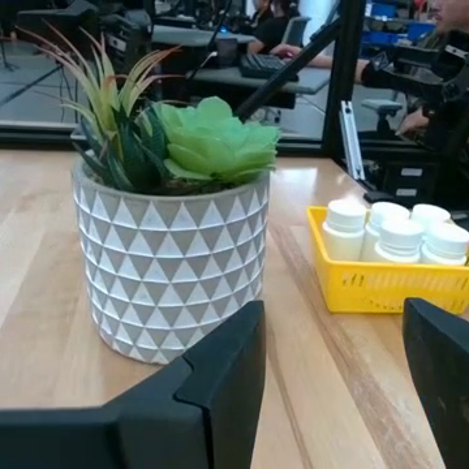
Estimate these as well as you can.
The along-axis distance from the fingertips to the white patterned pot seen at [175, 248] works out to 13 cm.
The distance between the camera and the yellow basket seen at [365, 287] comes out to 35 cm.
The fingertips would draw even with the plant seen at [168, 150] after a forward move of 14 cm.
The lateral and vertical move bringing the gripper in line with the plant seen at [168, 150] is 8 cm to the left and 2 cm up.
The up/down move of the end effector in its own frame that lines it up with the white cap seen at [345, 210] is 5 cm down.
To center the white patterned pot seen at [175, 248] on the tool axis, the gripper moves 8 cm to the left and 3 cm down.
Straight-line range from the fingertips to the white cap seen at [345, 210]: 28 cm.
